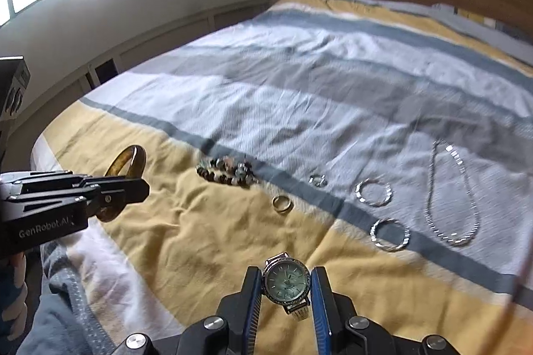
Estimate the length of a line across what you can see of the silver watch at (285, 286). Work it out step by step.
Actual span ≈ 2.9 cm
Edge pixels: (285, 311), (287, 253)
Apparent span = √((287 − 285)² + (311 − 253)²) = 58 px
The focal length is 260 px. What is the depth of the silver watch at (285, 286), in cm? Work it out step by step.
Distance = focal length × actual span ÷ apparent span = 260 × 2.9 ÷ 58 = 13.0 cm
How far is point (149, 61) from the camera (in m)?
0.763
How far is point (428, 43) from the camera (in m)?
0.703
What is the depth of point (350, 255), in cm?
23.3
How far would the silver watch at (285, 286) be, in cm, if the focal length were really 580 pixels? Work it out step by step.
Distance = focal length × actual span ÷ apparent span = 580 × 2.9 ÷ 58 = 29.0 cm
